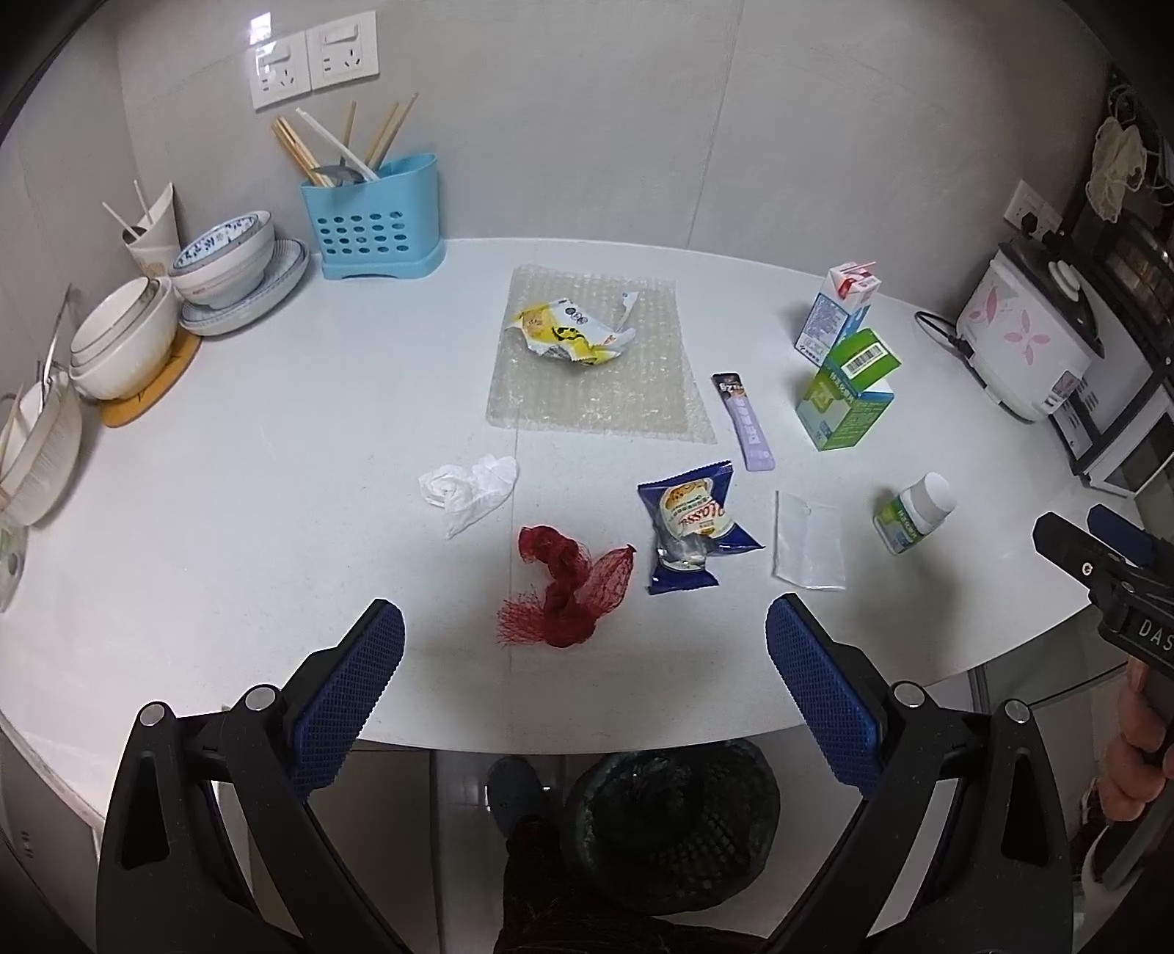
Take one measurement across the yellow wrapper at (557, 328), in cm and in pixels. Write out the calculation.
Real size ≈ 9.4 cm
Opposite edges: (520, 311), (618, 357)
Size in the image = √((618 − 520)² + (357 − 311)²) = 108 px
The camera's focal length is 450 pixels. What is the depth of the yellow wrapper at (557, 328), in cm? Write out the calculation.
Depth = focal length × real size / size in the image = 450 × 9.4 / 108 = 39.2 cm
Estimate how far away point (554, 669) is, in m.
0.25
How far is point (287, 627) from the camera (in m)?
0.24
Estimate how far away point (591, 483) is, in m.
0.33
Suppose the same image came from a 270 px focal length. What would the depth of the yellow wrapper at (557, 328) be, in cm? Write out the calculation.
Depth = focal length × real size / size in the image = 270 × 9.4 / 108 = 23.5 cm
